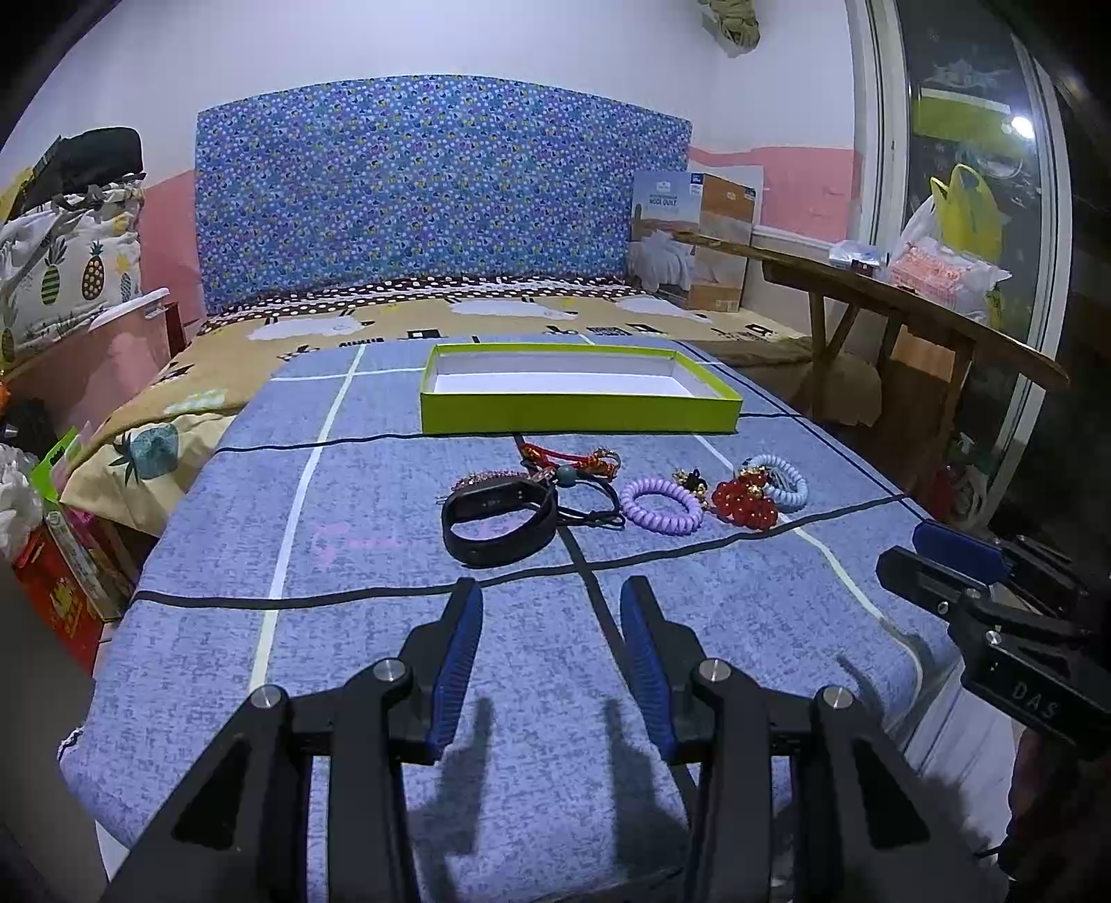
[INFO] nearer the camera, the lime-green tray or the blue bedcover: the blue bedcover
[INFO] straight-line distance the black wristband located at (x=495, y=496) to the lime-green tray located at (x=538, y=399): 10.7 cm
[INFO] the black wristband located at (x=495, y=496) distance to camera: 24.7 cm
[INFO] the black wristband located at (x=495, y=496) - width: 6.4 cm
